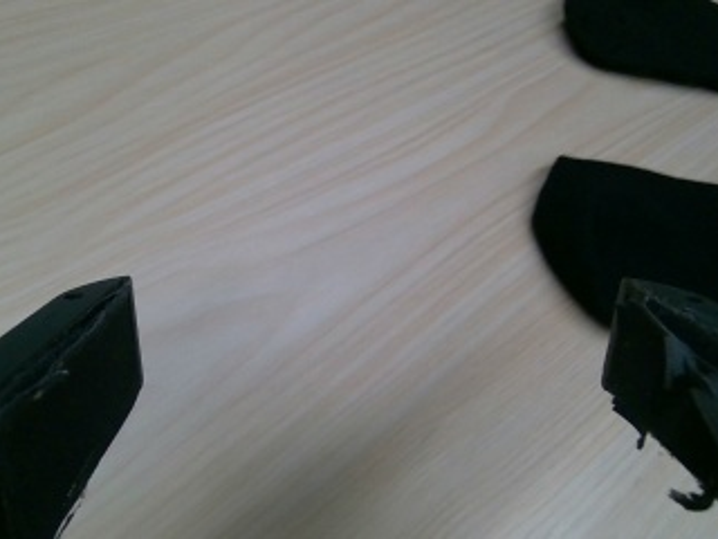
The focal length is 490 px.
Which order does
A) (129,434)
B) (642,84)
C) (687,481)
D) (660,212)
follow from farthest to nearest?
(642,84)
(660,212)
(687,481)
(129,434)

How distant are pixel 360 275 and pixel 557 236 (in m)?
0.079

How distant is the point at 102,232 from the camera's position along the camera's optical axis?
16.2 cm

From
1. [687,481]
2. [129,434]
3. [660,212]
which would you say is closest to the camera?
[129,434]

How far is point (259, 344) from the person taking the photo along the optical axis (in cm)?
15.2

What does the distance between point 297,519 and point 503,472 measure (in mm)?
61

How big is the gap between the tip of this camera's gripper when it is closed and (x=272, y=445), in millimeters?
56

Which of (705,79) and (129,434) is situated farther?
(705,79)

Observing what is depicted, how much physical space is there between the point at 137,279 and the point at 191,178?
0.147 feet

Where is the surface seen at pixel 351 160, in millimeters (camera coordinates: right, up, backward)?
(-3, 43, -195)

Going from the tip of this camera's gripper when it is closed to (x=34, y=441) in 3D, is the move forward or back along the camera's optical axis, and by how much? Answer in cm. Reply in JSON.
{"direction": "back", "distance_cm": 5.4}

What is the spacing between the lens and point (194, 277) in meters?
0.159

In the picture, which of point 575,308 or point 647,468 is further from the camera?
point 575,308

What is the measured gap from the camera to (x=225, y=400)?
0.465 ft

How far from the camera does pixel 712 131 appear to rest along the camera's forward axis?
23.9 cm

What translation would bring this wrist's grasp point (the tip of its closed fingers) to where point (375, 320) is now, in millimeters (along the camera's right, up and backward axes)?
(3, -9, -49)

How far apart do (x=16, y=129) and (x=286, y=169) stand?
0.340 ft

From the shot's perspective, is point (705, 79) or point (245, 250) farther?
point (705, 79)

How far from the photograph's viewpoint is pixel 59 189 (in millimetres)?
167

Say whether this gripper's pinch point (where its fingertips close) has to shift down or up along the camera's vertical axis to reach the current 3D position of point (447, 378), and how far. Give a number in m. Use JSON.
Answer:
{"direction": "down", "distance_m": 0.027}

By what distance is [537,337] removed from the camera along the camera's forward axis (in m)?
0.169

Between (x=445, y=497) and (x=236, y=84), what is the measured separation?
0.177 m

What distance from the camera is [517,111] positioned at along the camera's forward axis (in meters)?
0.226

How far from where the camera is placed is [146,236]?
0.163 meters

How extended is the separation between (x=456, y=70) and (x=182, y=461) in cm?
20.3

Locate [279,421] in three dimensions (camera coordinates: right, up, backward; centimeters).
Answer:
(-2.4, -4.4, -14.2)

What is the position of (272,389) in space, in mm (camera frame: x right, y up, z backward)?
(-26, -36, -146)
